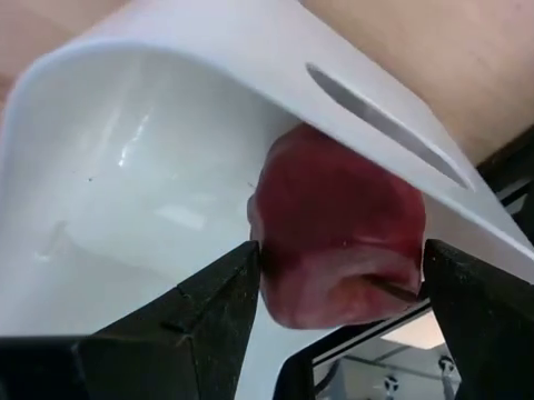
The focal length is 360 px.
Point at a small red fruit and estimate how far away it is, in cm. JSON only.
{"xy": [340, 227], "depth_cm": 10.2}
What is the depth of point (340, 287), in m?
0.105
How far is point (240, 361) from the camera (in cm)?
8.5
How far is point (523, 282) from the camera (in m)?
0.078
